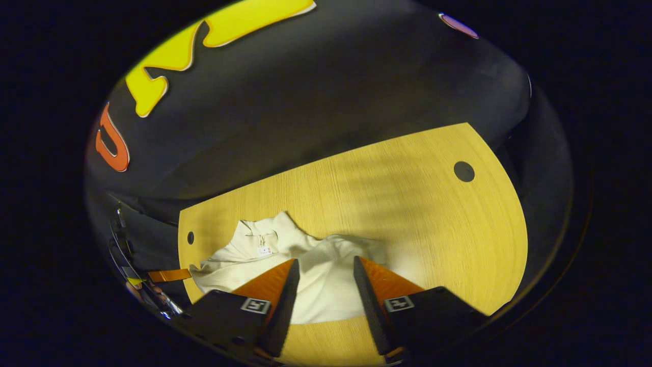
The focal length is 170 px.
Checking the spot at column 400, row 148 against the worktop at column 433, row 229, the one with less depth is the worktop at column 433, row 229.
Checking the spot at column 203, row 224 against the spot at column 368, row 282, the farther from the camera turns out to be the spot at column 203, row 224.
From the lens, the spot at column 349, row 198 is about 14 inches away.
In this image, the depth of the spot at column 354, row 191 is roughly 14 inches.
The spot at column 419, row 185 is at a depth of 12 inches.
